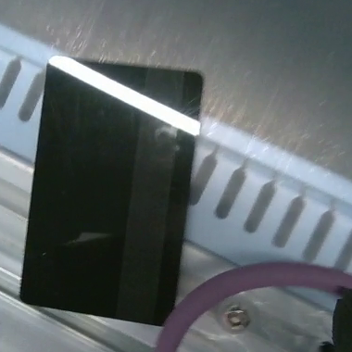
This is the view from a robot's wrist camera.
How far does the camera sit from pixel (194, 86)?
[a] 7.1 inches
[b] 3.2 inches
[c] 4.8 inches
c
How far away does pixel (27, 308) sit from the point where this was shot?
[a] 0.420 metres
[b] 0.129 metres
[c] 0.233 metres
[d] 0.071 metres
b
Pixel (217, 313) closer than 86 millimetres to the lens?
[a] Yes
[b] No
b
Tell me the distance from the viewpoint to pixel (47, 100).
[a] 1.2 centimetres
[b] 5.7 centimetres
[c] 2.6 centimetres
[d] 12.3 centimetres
d
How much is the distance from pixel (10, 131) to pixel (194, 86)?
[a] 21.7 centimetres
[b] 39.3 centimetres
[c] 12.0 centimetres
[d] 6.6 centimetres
d
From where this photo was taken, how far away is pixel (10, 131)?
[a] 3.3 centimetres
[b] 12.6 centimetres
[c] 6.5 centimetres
b
